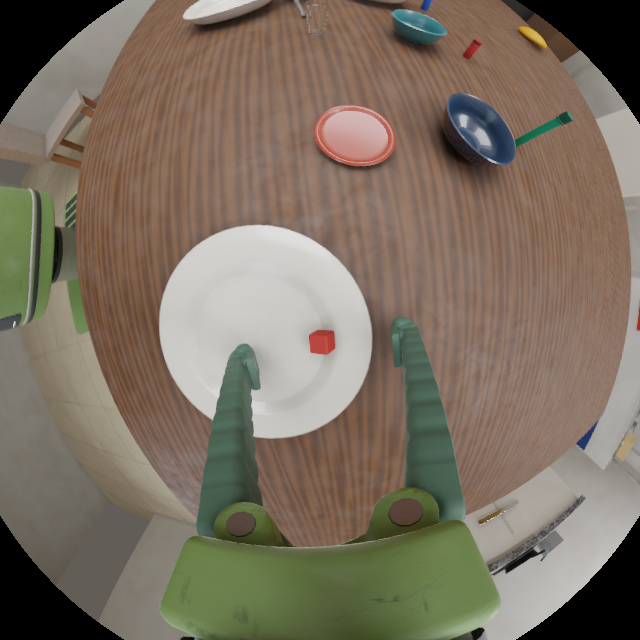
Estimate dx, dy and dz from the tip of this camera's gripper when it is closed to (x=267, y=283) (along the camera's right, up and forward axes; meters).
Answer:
(-0.060, 0.069, 0.005)

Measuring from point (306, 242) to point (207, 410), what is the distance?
0.803 ft

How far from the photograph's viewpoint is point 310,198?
0.221m

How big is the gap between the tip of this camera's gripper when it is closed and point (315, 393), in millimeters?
61

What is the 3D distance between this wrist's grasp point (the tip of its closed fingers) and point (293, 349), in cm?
3.9

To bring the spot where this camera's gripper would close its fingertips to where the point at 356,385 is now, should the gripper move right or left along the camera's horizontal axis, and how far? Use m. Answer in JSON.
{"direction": "right", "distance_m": 0.038}

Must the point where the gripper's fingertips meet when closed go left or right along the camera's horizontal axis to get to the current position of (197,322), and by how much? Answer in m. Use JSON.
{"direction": "left", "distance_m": 0.152}

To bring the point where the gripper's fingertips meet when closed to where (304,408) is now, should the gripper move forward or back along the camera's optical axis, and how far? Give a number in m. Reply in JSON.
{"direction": "forward", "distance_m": 0.026}

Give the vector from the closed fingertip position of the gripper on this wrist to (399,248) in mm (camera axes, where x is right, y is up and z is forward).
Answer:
(85, 109, 0)

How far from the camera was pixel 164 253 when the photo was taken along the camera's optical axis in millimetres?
233

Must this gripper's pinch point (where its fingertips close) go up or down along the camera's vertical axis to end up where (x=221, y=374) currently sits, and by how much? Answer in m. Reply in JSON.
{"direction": "down", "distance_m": 0.039}

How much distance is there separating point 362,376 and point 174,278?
245 millimetres

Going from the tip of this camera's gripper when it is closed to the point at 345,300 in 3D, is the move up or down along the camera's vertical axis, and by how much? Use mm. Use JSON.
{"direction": "up", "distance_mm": 50}

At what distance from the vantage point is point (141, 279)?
23.9 cm

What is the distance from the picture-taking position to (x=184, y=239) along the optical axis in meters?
0.230

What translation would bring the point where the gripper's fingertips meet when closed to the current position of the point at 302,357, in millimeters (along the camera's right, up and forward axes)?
(-23, -13, 23)

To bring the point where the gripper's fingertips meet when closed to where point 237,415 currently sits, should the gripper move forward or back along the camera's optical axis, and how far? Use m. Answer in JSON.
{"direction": "back", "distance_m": 0.123}

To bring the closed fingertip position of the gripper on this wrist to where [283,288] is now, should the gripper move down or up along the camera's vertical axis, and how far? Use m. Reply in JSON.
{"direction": "up", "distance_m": 0.064}

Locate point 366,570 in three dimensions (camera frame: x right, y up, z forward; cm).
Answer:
(0.9, -4.8, 2.3)

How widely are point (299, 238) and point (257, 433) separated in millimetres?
245
